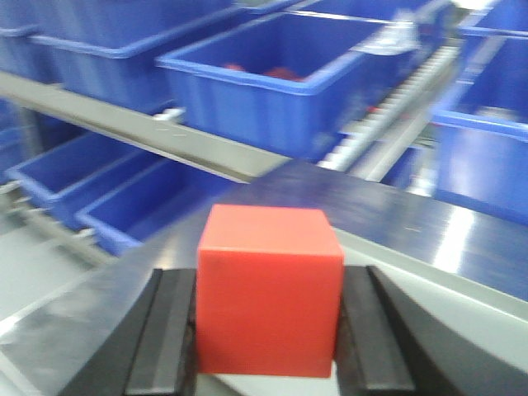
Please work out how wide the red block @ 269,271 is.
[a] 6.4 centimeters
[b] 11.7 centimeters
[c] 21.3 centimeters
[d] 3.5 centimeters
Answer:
[d] 3.5 centimeters
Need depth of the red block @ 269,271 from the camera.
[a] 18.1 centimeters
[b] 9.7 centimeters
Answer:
[b] 9.7 centimeters
